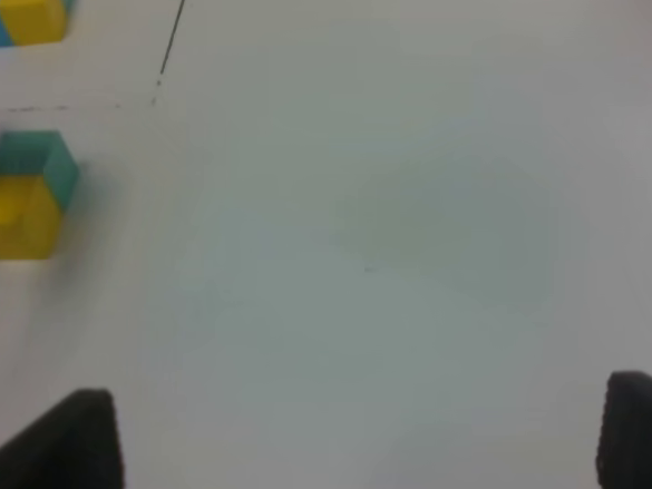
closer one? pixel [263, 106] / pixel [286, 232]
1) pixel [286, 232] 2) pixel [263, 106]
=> 1)
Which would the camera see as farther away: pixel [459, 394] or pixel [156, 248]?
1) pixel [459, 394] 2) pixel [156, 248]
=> 2)
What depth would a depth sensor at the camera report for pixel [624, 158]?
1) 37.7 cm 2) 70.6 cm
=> 1)
